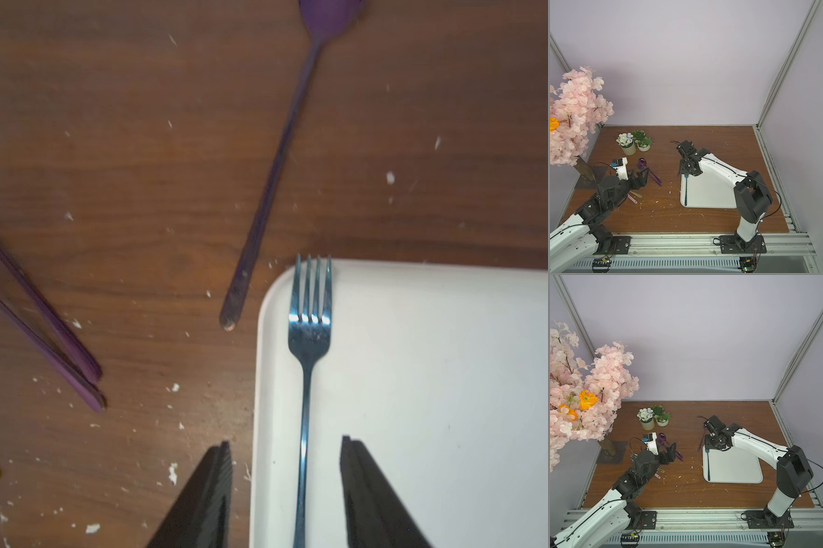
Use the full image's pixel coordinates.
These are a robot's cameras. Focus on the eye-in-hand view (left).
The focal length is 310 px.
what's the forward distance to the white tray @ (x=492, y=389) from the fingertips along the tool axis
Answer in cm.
The white tray @ (x=492, y=389) is 6.1 centimetres ahead.
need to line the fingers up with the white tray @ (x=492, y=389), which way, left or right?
Looks like right.
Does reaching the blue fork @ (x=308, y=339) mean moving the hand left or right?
It's right for the blue fork @ (x=308, y=339).
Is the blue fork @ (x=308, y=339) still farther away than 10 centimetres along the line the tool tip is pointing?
Nope
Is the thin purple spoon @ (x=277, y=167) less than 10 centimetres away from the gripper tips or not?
Nope
